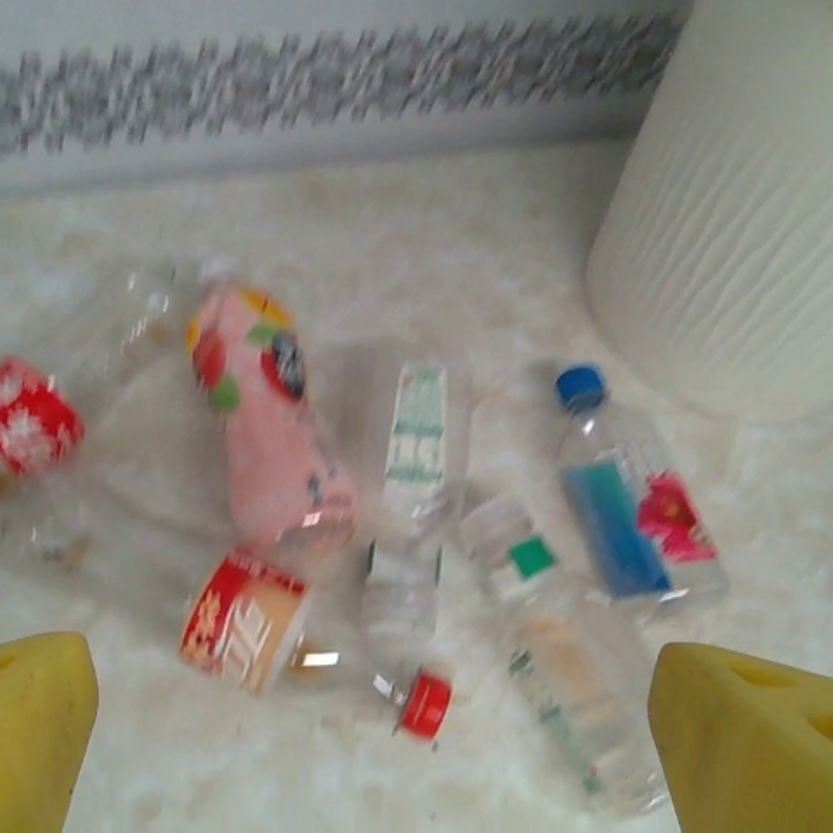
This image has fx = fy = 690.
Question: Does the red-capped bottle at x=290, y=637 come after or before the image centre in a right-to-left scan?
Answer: After

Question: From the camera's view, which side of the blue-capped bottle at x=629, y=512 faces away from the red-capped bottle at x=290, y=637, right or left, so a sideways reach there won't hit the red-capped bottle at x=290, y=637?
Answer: Right

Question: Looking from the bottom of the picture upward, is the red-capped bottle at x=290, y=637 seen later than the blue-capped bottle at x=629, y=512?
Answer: No

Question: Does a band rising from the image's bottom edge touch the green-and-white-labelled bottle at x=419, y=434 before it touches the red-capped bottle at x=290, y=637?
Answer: No

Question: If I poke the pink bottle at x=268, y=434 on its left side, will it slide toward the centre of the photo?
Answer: Yes

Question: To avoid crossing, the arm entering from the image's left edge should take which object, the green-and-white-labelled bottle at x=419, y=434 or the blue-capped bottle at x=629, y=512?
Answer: The green-and-white-labelled bottle

